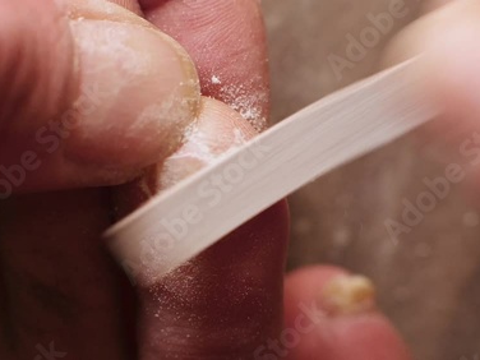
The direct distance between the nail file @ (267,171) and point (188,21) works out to 0.038 metres.
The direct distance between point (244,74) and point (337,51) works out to 0.039 metres.
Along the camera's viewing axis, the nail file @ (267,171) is 0.126 metres out.
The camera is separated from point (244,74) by 0.152 metres.
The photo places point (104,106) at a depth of 0.123 metres.
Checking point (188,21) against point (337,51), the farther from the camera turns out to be point (337,51).
